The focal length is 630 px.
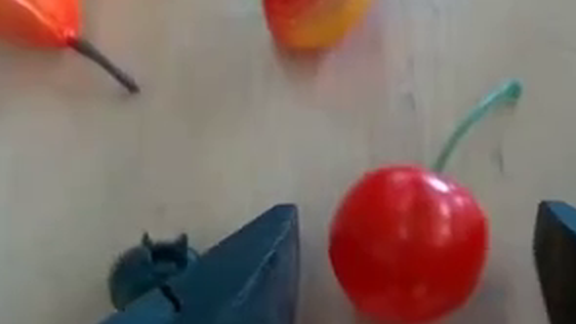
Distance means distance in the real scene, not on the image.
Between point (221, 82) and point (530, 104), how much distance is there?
0.063m

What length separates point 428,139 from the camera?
122 mm

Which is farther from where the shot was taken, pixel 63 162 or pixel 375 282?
pixel 63 162

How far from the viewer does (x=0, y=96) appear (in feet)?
0.452

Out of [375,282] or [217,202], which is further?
[217,202]

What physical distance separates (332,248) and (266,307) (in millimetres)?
24

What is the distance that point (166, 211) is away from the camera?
123mm

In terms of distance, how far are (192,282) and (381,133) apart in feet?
0.188

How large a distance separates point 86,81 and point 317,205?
5.6 centimetres

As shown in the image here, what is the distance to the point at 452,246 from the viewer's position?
97 millimetres

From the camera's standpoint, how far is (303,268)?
0.116 metres

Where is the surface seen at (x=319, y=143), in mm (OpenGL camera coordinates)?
(6, 4, -125)

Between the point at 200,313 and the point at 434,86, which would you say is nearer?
the point at 200,313

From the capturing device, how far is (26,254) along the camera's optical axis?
124mm

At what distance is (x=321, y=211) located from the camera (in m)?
0.119

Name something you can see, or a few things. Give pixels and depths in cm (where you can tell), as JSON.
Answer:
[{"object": "dark berry", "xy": [155, 266]}, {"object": "cherry", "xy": [409, 244], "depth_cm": 9.7}]

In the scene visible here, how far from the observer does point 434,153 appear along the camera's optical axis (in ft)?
0.396

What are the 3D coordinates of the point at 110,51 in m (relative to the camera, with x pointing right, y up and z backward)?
(-0.037, 0.023, -0.139)
